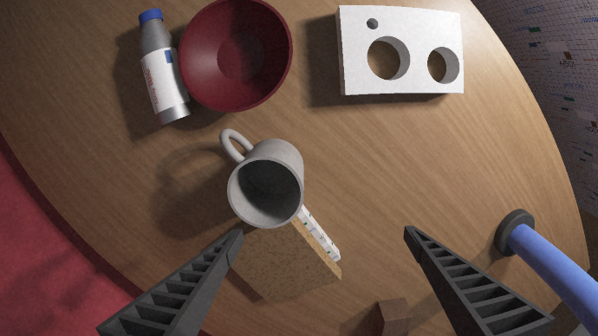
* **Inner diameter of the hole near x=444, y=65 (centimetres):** 4.5
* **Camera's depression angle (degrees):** 73
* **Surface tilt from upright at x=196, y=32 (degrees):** 34
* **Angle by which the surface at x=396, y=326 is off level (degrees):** 0
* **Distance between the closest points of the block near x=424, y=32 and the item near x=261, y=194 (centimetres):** 8.4
